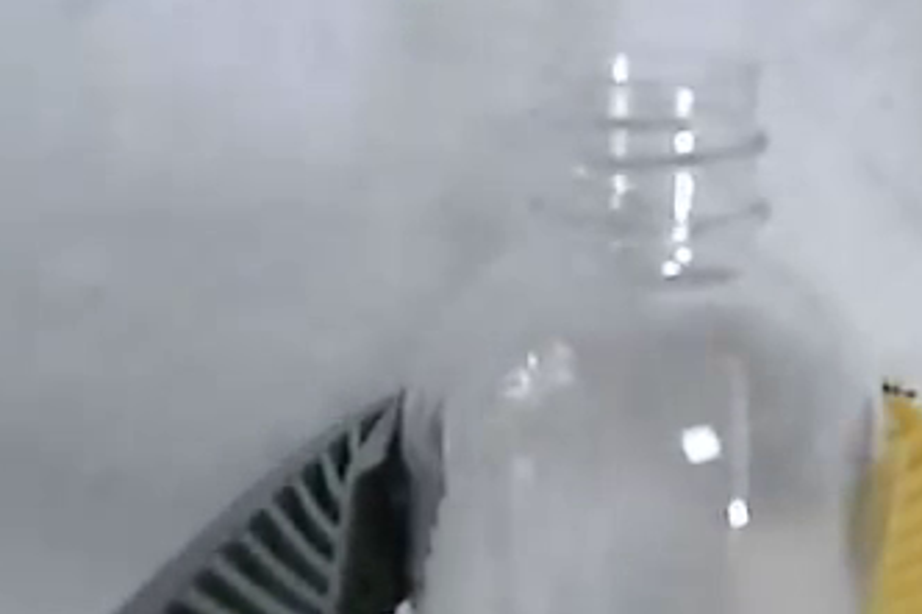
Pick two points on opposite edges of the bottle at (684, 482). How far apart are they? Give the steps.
True size ≈ 4.9 cm
Endpoints: (415, 482), (862, 482)
Size in the image = 862 - 415 = 447 px
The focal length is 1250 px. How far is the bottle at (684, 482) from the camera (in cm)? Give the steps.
Distance from the camera = focal length × true size / size in the image = 1250 × 4.9 / 447 = 13.7 cm
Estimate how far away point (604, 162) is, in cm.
12.8
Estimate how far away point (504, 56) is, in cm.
12.4
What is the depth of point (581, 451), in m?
0.134
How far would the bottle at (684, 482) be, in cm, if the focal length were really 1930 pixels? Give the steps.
Distance from the camera = focal length × true size / size in the image = 1930 × 4.9 / 447 = 21.2 cm
